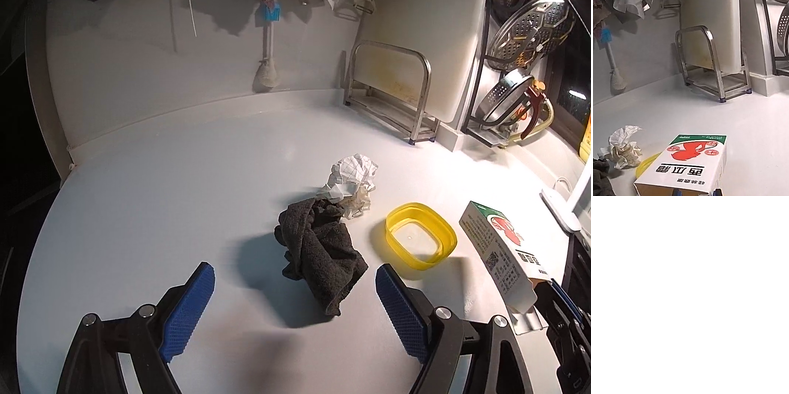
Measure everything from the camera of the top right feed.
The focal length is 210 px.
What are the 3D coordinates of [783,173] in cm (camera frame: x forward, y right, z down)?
(20.6, 10.6, 8.1)

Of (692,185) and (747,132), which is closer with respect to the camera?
(692,185)

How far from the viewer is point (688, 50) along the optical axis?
547 mm

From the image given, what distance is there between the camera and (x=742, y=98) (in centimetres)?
43.7

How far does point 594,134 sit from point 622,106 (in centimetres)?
14.6

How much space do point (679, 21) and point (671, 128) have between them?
1.212 feet

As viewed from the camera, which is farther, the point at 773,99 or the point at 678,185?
the point at 773,99

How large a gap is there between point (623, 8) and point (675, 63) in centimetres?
23.4

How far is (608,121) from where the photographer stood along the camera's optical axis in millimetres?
513

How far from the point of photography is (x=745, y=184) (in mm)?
204

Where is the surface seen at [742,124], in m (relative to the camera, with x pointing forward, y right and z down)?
(0.331, 0.085, 0.043)

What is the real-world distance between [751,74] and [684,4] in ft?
0.868

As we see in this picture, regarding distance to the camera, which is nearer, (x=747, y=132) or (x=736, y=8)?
(x=747, y=132)

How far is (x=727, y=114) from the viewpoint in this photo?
1.252 feet

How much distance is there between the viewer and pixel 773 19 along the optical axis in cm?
38.1

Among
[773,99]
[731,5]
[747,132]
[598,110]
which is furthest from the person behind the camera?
[598,110]

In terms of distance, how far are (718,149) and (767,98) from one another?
28.8cm

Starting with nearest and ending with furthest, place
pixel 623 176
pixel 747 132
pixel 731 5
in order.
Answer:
pixel 623 176
pixel 747 132
pixel 731 5

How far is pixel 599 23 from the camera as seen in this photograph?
0.473 meters

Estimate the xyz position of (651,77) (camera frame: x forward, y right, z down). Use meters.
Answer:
(0.610, -0.116, -0.063)

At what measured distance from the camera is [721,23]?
37.3cm

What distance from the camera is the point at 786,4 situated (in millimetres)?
327

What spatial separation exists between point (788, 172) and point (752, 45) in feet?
0.995
